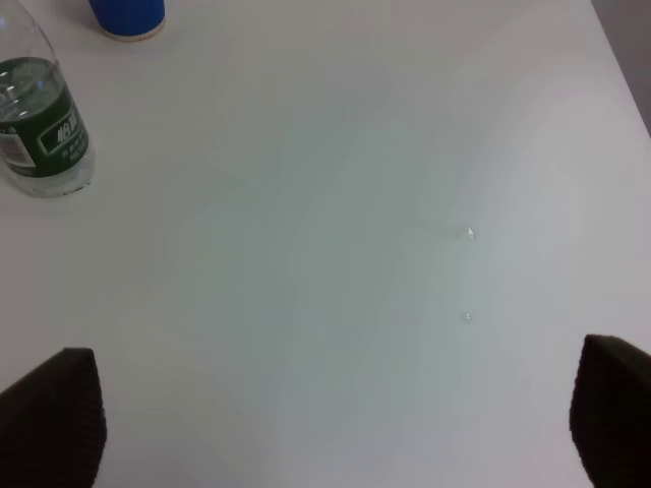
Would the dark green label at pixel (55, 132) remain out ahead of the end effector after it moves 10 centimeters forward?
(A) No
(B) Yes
B
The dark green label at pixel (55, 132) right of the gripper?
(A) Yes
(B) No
B
